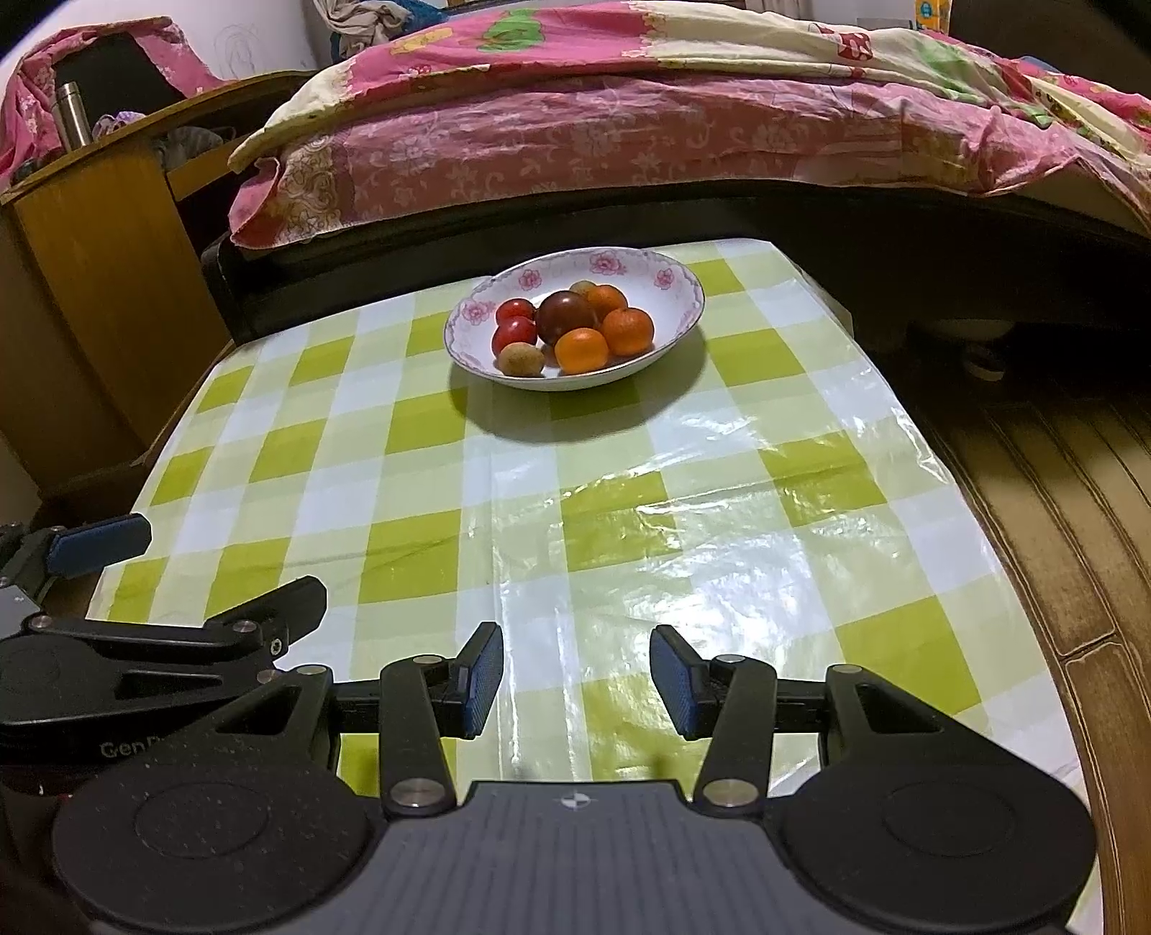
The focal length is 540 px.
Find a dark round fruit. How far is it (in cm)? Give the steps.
Pixel: (567, 316)
Endpoints: (537, 324), (590, 304)
Span in the image = sqrt((590 - 537)^2 + (324 - 304)^2) = 57 px
Actual span: about 3.8 cm
Distance from the camera = focal length * actual span / span in the image = 540 * 3.8 / 57 = 36.0 cm
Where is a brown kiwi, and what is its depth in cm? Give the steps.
Pixel: (522, 358)
Endpoints: (496, 360), (545, 360)
Span in the image = 545 - 496 = 49 px
Actual span: about 3.2 cm
Distance from the camera = focal length * actual span / span in the image = 540 * 3.2 / 49 = 35.3 cm
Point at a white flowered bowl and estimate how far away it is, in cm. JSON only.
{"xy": [677, 288], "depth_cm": 36.5}
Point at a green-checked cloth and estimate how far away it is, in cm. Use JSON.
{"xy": [648, 467], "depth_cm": 29.1}
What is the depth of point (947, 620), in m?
0.199
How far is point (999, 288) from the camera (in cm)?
46.4
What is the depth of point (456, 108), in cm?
38.0
